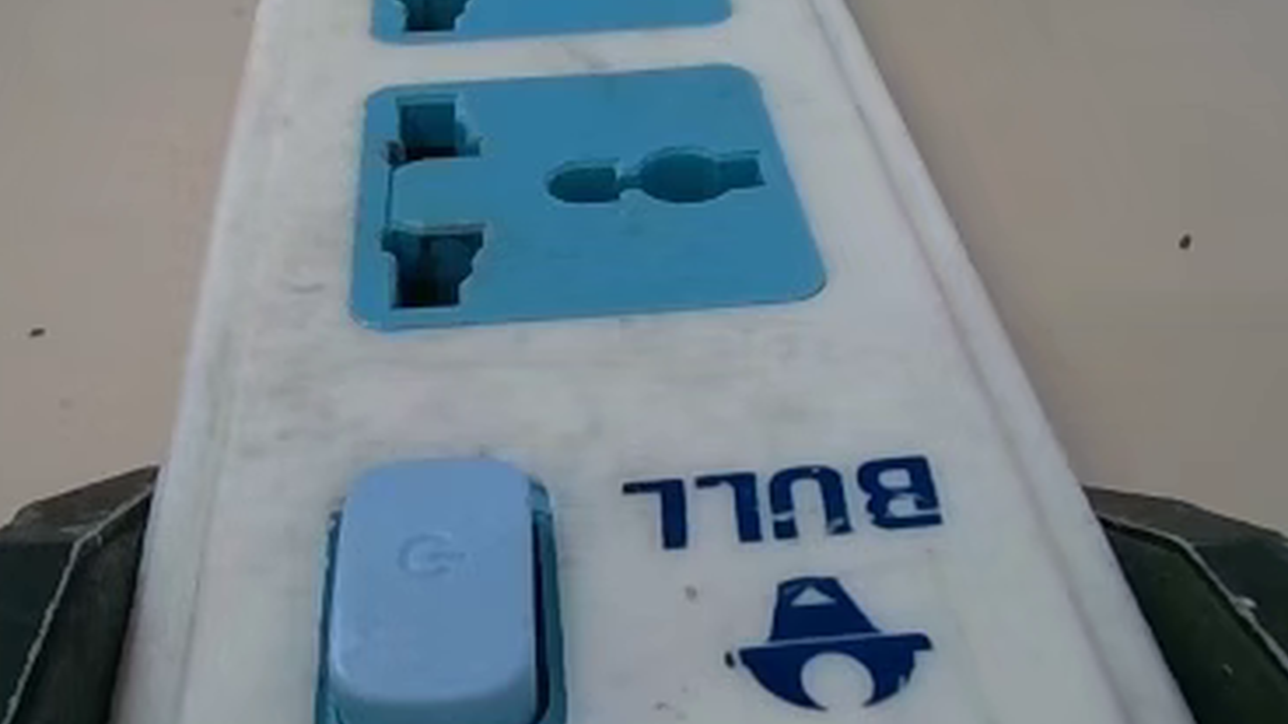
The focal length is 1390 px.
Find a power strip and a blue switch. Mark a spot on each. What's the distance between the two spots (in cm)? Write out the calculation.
Power strip: at (652, 690), depth ≈ 7.0 cm
Blue switch: at (432, 648), depth ≈ 6.9 cm
Difference in the image plane ≈ 1.1 cm
Depth difference = 7.0 - 6.9 = 0.1 cm
Total distance = √(difference in the image plane² + depth difference²) = √(1.1² + 0.1²) = 1.1 cm
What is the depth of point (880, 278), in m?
0.094
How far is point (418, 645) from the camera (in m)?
0.070
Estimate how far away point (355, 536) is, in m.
0.075
